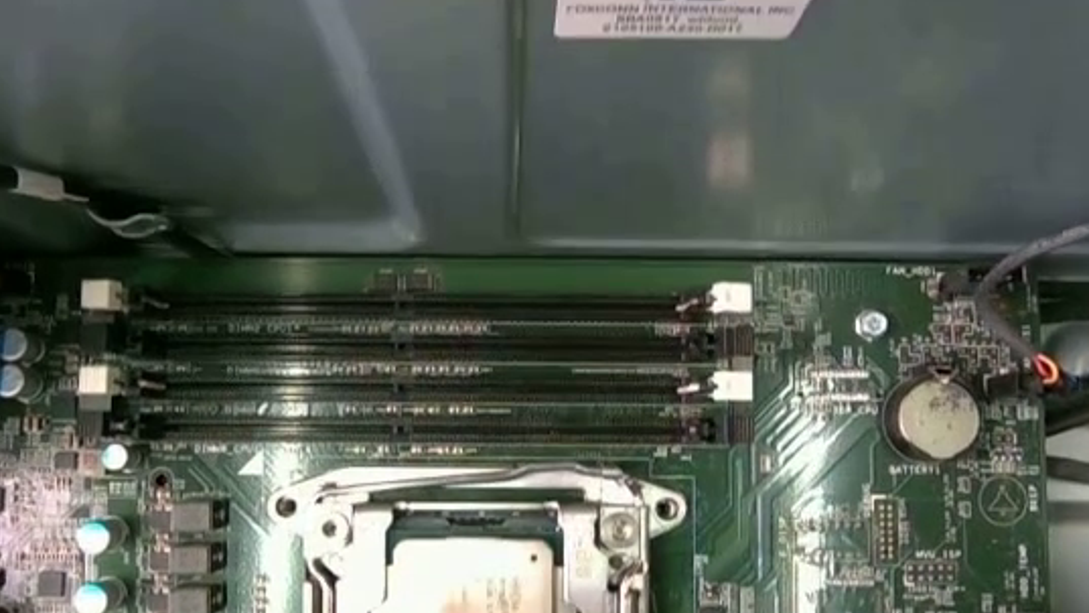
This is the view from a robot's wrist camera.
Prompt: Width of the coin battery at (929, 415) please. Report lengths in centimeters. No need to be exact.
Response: approximately 2 cm

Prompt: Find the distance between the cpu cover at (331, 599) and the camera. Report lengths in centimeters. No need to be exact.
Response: approximately 19 cm

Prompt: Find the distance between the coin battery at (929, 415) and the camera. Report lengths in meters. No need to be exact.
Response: approximately 0.19 m

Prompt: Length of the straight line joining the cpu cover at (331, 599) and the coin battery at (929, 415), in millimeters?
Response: approximately 152 mm

